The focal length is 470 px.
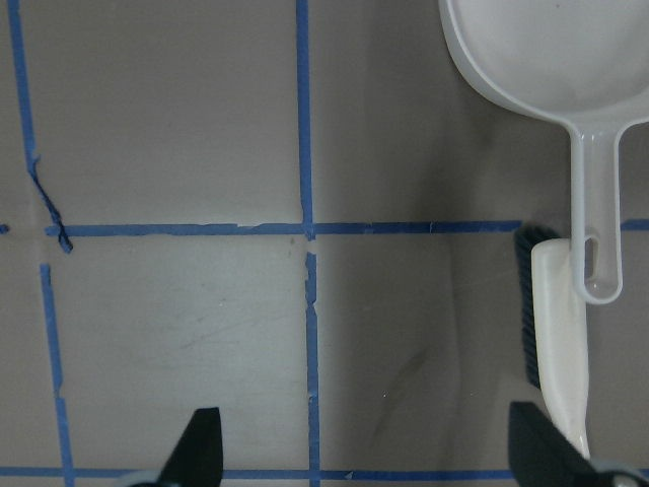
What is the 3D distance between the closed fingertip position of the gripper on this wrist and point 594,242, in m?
0.25

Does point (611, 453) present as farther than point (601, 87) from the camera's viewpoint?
Yes

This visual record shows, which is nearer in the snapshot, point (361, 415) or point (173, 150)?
point (173, 150)

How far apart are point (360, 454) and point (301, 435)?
58 millimetres

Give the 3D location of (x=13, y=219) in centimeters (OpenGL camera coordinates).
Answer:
(-27.9, 2.3, -41.7)

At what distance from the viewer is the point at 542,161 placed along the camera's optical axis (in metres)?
0.40

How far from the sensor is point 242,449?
44.8 centimetres

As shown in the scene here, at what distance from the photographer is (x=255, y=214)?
16.22 inches

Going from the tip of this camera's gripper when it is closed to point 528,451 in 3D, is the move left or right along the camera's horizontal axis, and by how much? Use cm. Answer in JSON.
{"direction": "right", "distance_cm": 4.5}

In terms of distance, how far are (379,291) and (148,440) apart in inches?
10.36

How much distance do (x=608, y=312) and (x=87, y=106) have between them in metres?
0.49

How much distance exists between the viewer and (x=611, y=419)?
0.43 m

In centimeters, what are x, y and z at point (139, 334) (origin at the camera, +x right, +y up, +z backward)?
(-17.2, -8.2, -43.2)

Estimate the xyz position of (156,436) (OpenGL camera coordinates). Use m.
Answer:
(-0.162, -0.182, -0.448)

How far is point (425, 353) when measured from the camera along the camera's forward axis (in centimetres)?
42.9

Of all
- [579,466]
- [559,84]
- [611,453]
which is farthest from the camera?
[611,453]

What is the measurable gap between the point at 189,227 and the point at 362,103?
0.605 ft

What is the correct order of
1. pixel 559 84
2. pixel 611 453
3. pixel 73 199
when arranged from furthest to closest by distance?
pixel 611 453 → pixel 73 199 → pixel 559 84

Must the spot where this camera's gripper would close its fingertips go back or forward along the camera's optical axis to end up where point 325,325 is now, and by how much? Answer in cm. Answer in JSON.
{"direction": "forward", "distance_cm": 26.7}

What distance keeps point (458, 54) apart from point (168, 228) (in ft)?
0.92

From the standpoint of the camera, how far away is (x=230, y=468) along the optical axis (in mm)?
451

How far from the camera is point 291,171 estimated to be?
15.97 inches

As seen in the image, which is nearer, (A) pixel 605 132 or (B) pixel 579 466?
(B) pixel 579 466

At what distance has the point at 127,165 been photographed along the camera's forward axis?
1.337 feet

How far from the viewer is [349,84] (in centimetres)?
39.4

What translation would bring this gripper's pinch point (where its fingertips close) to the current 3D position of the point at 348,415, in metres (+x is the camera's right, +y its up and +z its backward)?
(0.007, -0.102, -0.280)

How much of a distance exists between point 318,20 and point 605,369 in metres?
0.40
